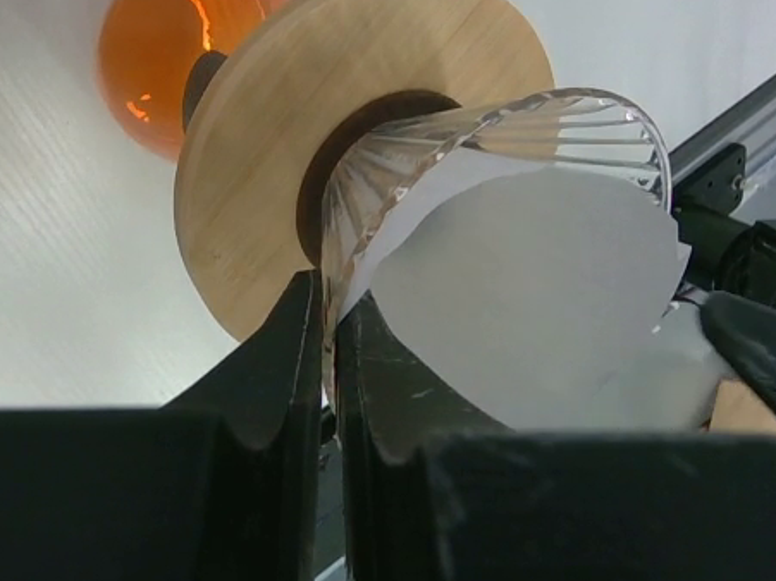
How far apart are the jaw tips and the round wooden collar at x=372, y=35 in mm? Leave out the unit.
61
